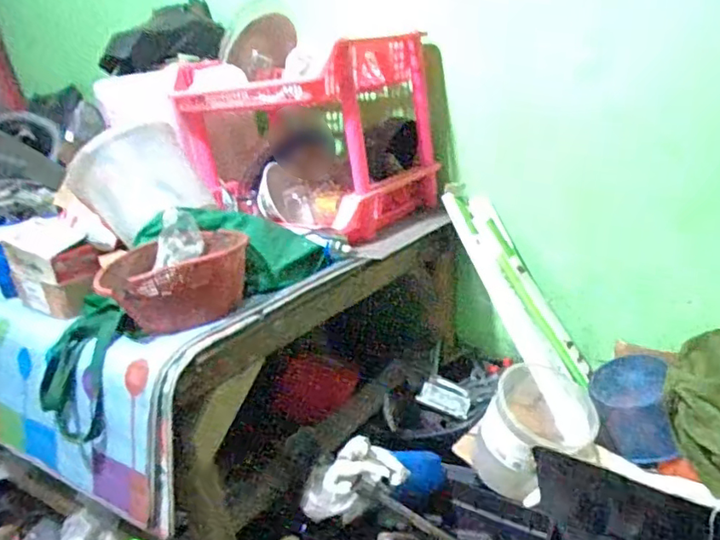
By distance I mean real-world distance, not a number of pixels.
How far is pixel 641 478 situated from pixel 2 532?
4.068 ft

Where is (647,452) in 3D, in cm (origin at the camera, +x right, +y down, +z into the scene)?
(46.4, 29.5, 90.7)

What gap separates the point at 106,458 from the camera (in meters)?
0.829

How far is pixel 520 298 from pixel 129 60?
35.65 inches

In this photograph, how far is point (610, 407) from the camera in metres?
0.928

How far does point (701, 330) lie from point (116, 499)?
990 mm

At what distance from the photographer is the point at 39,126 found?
176.0cm

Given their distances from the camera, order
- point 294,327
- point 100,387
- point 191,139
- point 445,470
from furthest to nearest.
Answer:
point 191,139 > point 445,470 > point 294,327 > point 100,387

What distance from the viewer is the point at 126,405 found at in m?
0.791

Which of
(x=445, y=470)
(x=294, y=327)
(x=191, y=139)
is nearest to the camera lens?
(x=294, y=327)

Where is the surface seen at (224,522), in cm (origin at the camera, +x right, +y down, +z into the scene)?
(-19.3, 36.2, 85.0)

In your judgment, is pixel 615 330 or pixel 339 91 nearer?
pixel 339 91

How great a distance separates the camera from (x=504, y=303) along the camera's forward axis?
1.105 m

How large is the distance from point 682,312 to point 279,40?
0.921 meters

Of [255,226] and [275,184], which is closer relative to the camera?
[255,226]

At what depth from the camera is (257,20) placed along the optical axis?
3.651 feet

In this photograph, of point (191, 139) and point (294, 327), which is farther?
point (191, 139)

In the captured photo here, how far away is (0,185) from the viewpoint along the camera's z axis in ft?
4.408

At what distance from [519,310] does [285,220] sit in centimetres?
48.0

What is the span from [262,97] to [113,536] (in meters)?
0.817

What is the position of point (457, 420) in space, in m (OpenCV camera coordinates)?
(0.191, 0.292, 1.117)

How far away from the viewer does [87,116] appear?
1.245 metres

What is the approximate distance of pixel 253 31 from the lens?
1120 millimetres
